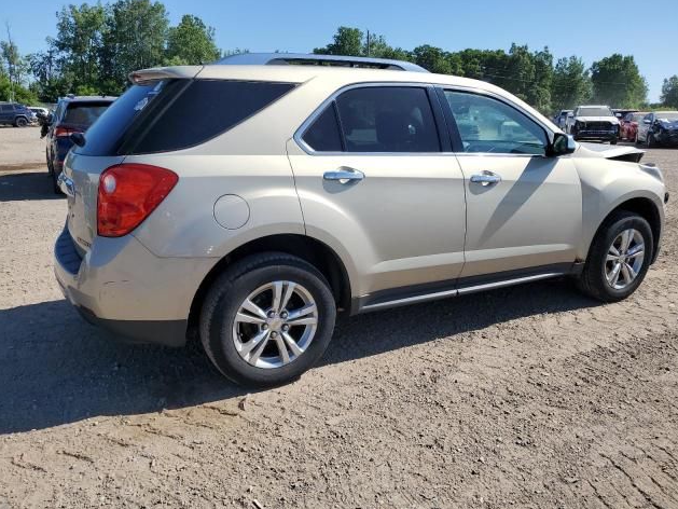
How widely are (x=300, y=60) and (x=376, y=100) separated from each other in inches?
21.8

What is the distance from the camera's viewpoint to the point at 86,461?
2705mm

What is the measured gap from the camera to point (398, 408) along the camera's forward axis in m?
3.19

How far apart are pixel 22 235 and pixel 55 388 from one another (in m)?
4.60

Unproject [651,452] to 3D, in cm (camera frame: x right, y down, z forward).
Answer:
(153, 97, 279)

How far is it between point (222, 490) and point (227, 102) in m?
2.01

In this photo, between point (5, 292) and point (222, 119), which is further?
point (5, 292)

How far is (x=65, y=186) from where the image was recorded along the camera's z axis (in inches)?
144

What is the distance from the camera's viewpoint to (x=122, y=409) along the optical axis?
3.17 m

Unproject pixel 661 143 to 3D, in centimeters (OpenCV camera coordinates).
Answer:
(1400, -480, 2472)

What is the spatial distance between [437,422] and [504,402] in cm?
47

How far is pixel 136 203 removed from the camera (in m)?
2.92

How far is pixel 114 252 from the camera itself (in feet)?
9.64

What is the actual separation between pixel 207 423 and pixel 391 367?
124 cm

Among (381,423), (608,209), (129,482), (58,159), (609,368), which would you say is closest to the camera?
(129,482)

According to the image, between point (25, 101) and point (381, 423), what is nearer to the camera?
point (381, 423)

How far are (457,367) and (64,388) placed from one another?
2.41 m

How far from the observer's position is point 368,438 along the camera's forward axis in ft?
9.50

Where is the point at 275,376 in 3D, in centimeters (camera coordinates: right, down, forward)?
(-38, 72, 337)

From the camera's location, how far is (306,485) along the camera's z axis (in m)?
2.54

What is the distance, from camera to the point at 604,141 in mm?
25575

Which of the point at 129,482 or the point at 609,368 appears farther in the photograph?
the point at 609,368

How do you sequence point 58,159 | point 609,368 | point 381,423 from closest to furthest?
point 381,423, point 609,368, point 58,159
